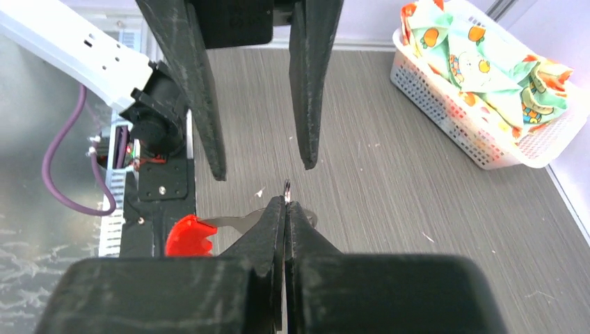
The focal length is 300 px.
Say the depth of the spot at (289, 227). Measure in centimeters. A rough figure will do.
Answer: 11
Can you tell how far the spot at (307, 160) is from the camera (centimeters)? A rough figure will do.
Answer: 15
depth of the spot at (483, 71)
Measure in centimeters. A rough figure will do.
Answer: 58
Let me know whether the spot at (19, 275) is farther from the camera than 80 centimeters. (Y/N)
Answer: N
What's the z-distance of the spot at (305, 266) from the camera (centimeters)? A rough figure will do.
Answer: 4
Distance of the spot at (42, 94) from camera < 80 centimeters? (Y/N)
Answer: Y
